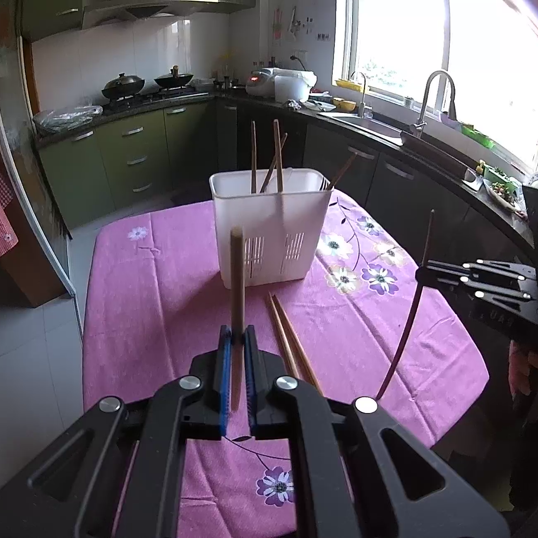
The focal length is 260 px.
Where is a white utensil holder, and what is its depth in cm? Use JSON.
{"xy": [272, 232], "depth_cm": 31.0}
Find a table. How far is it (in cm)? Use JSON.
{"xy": [164, 298], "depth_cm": 36.9}
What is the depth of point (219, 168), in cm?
194.1
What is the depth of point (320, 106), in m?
1.08
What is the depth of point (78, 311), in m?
1.20
